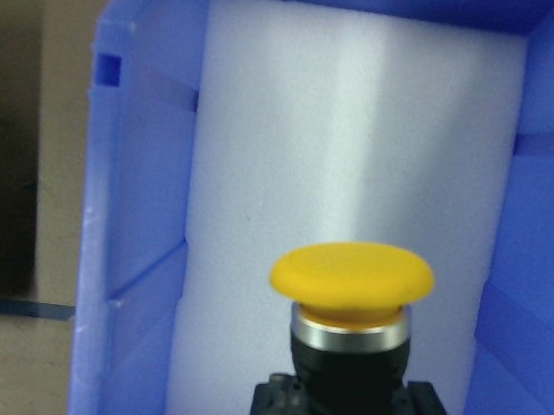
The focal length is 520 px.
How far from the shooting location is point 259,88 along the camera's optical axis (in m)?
0.283

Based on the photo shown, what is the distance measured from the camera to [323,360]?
12.7cm

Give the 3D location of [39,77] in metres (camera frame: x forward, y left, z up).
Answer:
(0.318, 0.141, 0.077)

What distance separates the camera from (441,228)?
0.284 meters

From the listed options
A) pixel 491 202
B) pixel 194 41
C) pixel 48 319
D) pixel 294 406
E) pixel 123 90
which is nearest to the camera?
pixel 294 406

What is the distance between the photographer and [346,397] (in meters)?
0.126

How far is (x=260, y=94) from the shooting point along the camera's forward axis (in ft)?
0.930

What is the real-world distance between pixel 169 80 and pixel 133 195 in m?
0.056

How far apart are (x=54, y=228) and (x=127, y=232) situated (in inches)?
5.99

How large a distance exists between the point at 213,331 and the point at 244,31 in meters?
0.167

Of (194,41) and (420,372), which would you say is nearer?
(194,41)

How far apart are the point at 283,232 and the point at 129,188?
11.2cm

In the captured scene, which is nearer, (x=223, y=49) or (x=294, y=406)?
(x=294, y=406)

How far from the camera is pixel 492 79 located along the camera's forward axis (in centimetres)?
27.6

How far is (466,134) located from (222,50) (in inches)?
5.50

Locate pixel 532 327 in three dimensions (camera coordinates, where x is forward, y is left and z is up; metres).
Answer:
(0.232, -0.119, -0.056)

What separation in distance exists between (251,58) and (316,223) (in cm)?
9.6

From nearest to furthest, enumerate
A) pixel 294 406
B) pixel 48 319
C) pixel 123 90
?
pixel 294 406 < pixel 123 90 < pixel 48 319

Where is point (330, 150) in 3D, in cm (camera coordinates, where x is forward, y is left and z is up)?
(28.4, -2.9, 3.1)

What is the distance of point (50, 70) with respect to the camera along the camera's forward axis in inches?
12.50

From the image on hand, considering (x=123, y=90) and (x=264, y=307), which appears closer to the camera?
(x=123, y=90)

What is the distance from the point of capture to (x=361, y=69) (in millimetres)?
280

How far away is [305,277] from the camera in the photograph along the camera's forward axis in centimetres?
13.2
